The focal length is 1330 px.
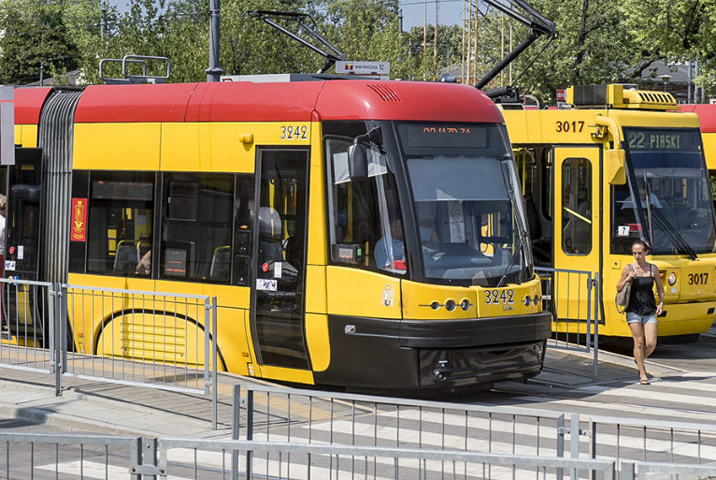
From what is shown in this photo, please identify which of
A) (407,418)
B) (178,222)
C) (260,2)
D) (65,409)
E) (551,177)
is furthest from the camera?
(260,2)

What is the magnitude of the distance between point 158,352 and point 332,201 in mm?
2619

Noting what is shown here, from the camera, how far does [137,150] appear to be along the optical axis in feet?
51.4

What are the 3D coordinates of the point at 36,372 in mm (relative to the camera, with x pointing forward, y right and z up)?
(14253, -3372, -1394)

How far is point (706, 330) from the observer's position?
18118mm

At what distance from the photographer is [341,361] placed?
13553 millimetres

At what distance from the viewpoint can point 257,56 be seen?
1585 inches

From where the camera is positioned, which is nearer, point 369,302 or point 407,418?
point 407,418

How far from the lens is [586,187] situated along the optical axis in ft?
57.6

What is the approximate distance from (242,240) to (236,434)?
625 centimetres

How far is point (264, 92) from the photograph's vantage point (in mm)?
14416

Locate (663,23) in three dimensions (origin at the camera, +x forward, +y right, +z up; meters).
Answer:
(46.29, 10.75, 7.61)

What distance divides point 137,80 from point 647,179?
22.6 feet

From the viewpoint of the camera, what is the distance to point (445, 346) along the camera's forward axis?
13.1 m

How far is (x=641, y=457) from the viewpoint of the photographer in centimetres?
1036

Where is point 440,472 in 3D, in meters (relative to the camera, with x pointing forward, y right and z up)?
(7.88, 0.49, -1.37)

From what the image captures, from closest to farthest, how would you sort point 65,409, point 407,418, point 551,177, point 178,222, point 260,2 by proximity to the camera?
1. point 407,418
2. point 65,409
3. point 178,222
4. point 551,177
5. point 260,2

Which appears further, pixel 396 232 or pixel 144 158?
pixel 144 158

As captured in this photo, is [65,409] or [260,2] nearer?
[65,409]

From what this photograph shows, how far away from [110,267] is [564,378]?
5.49 metres

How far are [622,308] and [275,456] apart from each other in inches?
311

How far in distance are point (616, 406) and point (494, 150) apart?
2.98 m

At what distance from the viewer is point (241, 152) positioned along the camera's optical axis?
572 inches
